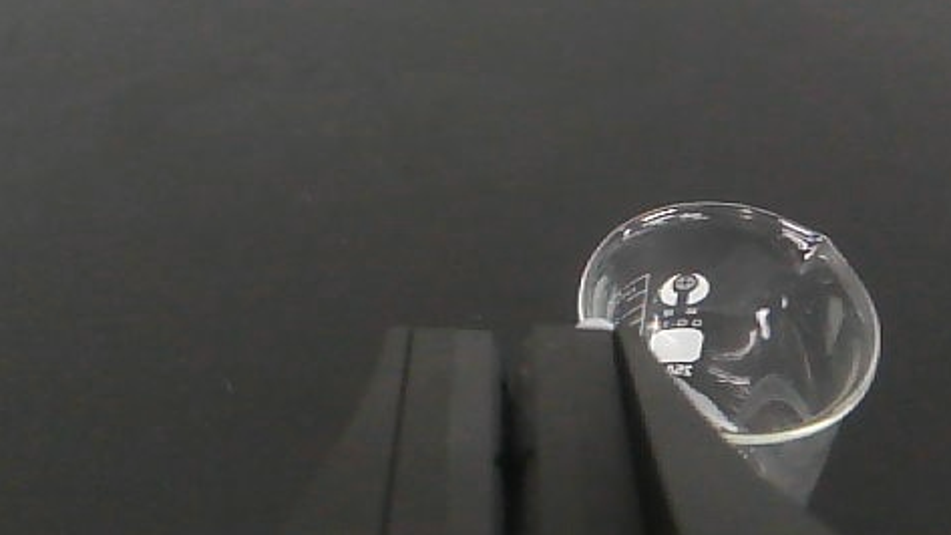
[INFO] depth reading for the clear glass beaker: 30 cm.
